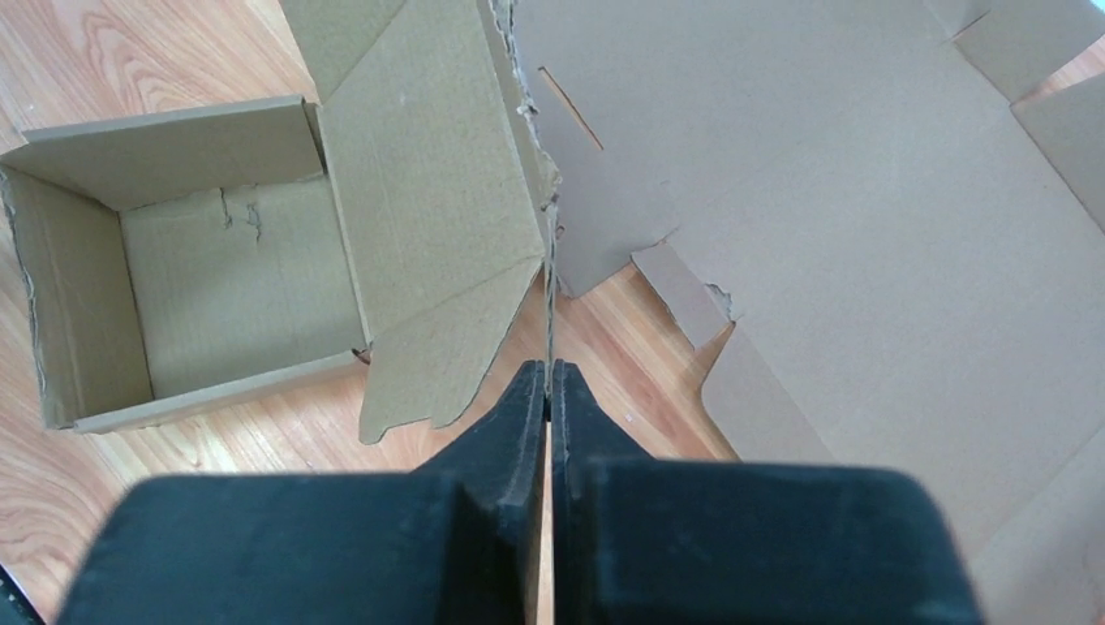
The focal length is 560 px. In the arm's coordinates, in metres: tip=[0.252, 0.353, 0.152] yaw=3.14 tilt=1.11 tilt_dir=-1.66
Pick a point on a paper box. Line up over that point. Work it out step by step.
Paper box: pixel (254, 237)
Going straight down, the gripper lands at: (491, 404)
Error right in the picture ≈ -0.119 m
Error up in the picture ≈ 0.081 m
Picture right, in the arm's axes = (cos(yaw), sin(yaw)) = (cos(3.14), sin(3.14)) = (-1.000, 0.002)
Picture up, in the arm's axes = (-sin(yaw), cos(yaw)) = (-0.002, -1.000)
Move = error right * picture right + error up * picture up = -0.119 * (-1.000, 0.002) + 0.081 * (-0.002, -1.000) = (0.119, -0.081) m
Target = tip + move = (0.252, 0.353) + (0.119, -0.081) = (0.371, 0.272) m
Distance to move = sqrt(0.119^2 + (-0.081)^2) = 0.144 m
Lined up before moving (within 0.02 m)? 0.144 >= 0.02, so no
